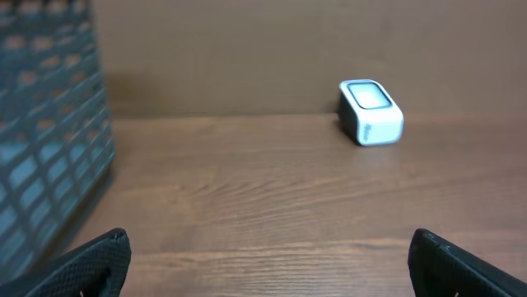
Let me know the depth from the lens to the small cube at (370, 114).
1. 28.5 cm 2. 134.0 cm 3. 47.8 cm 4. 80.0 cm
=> 3
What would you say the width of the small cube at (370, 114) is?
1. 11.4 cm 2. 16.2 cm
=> 1
